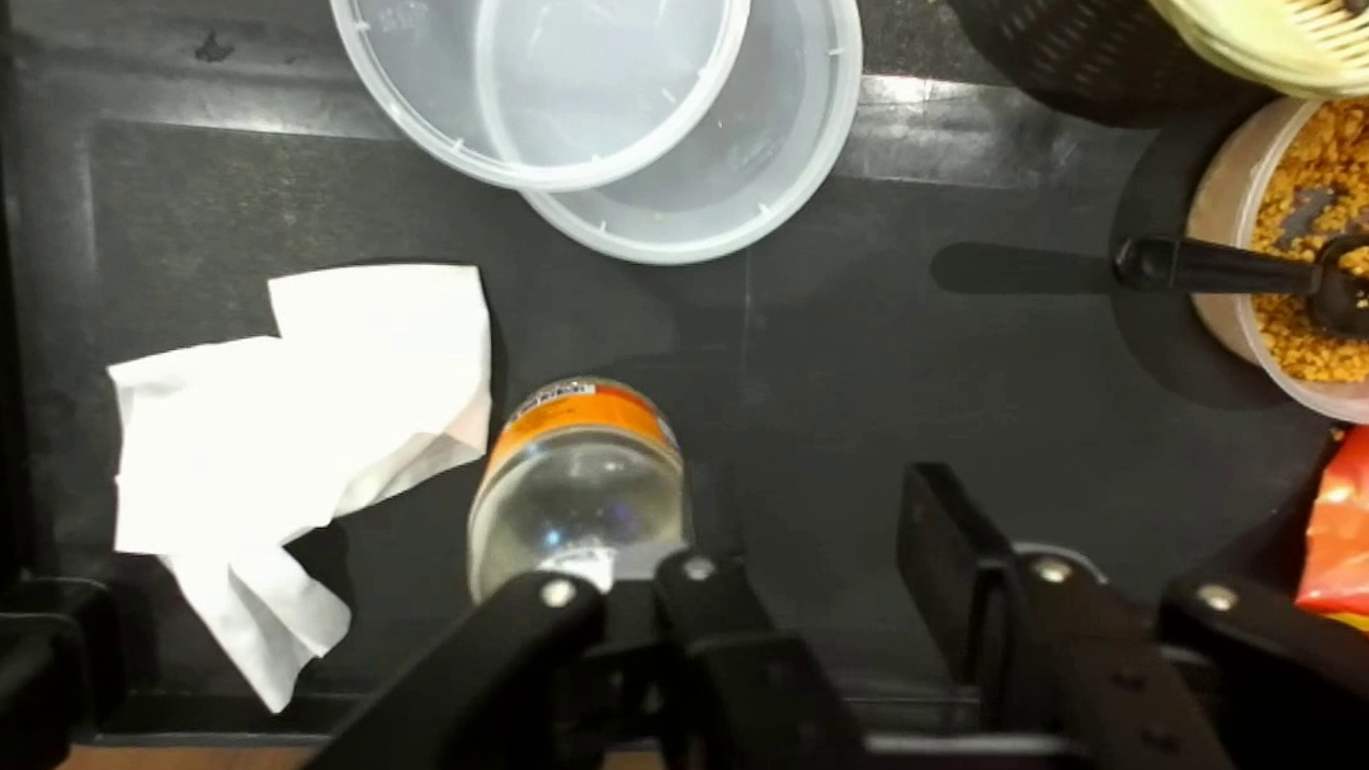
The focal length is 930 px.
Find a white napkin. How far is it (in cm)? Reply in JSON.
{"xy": [289, 426], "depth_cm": 29.3}
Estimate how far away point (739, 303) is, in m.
0.311
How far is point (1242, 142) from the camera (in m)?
0.296
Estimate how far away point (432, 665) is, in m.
0.104
